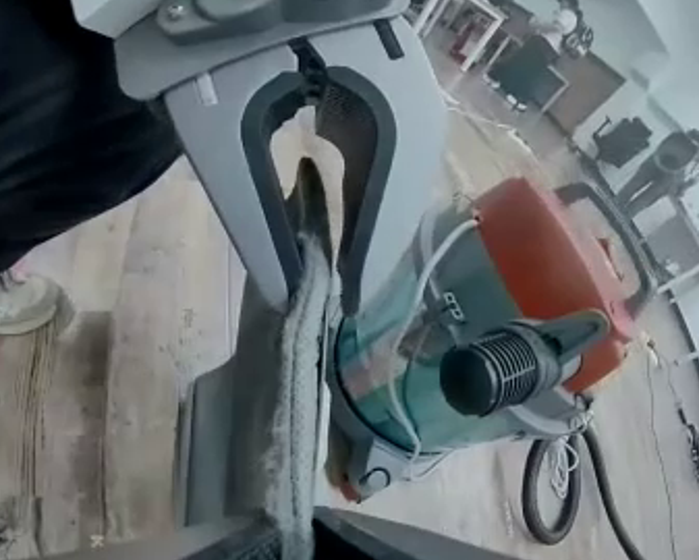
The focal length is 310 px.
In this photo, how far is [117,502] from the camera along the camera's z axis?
0.296m

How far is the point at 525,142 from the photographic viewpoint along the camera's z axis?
2811mm

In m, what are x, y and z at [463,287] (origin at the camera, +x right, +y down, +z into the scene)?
(0.109, 0.004, 0.298)

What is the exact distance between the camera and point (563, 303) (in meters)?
0.239

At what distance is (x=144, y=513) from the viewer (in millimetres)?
306

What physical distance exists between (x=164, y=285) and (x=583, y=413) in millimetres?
667

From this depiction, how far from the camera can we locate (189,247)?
0.607 m

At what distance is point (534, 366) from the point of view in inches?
7.98

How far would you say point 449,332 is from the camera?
0.298 meters

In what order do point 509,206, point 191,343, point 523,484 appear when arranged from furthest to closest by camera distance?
1. point 523,484
2. point 191,343
3. point 509,206

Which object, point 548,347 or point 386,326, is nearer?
point 548,347

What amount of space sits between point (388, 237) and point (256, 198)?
51mm

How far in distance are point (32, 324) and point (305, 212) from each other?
0.542 m

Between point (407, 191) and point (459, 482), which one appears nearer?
point (407, 191)

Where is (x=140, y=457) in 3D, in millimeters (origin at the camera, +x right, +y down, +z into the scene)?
(-312, 252, 349)

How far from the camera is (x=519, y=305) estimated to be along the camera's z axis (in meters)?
0.260

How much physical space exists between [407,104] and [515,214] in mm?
205

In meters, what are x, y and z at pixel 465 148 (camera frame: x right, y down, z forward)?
(0.648, -0.749, 1.745)

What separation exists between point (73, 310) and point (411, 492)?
71.4 cm

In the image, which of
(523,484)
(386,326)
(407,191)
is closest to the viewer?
(407,191)

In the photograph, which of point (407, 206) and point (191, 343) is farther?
point (191, 343)

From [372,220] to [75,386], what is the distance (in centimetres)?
52.1

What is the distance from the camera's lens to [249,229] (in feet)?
0.354
